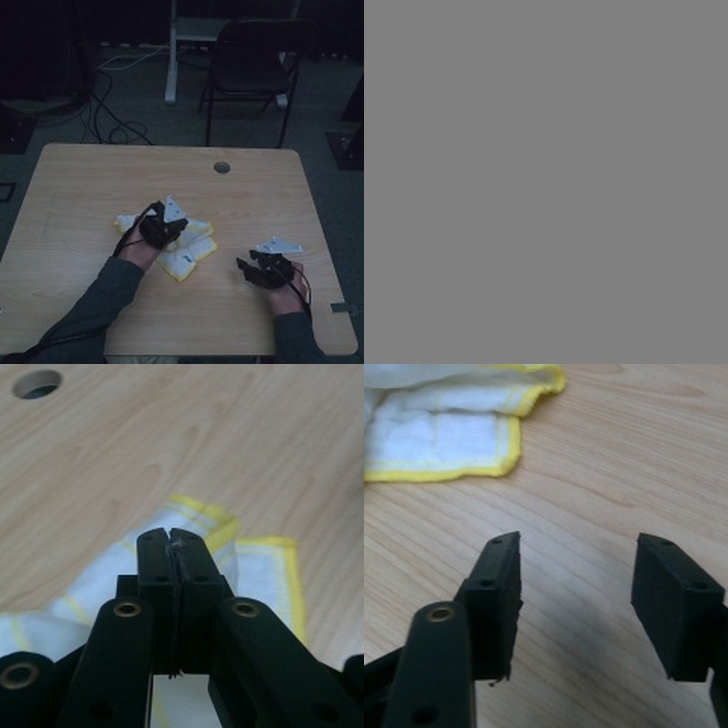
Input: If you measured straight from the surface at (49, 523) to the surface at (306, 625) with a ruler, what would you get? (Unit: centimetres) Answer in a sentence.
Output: The surface at (49, 523) and the surface at (306, 625) are 16.4 centimeters apart.
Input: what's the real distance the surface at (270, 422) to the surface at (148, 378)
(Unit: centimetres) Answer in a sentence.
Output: The distance of the surface at (270, 422) from the surface at (148, 378) is about 12.0 centimeters.
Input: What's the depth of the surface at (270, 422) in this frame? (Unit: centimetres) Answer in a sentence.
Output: Seen from the camera, the surface at (270, 422) lies at a depth of 26.1 centimeters.
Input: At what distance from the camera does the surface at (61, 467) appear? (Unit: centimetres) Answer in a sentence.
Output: The camera sees the surface at (61, 467) at a depth of 23.8 centimeters.
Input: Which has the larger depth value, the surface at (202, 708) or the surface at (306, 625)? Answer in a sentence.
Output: Of the surface at (202, 708) and the surface at (306, 625), the more remote from the camera is the surface at (306, 625).
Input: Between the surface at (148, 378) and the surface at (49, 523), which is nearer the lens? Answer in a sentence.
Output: Comparing how far the surface at (49, 523) and the surface at (148, 378) are from the camera, the nearer is the surface at (49, 523).
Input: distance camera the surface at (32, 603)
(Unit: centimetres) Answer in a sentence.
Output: The range from the camera to the surface at (32, 603) is 17.9 centimeters.
